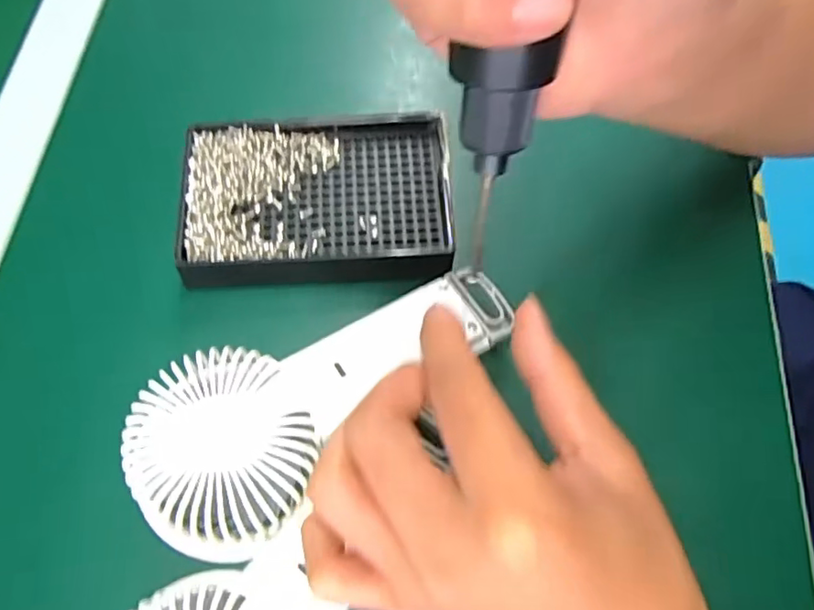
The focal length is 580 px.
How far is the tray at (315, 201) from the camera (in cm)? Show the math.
Opposite edges: (180, 212), (452, 199)
Real span ≈ 14.3 cm
Apparent span = √((452 - 180)² + (212 - 199)²) = 272 px
Depth = focal length · real span / apparent span = 580 · 14.3 / 272 = 30.5 cm
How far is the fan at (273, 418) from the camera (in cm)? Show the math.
Opposite edges: (158, 535), (467, 268)
Real span ≈ 17.9 cm
Apparent span = √((467 - 158)² + (535 - 268)²) = 408 px
Depth = focal length · real span / apparent span = 580 · 17.9 / 408 = 25.4 cm
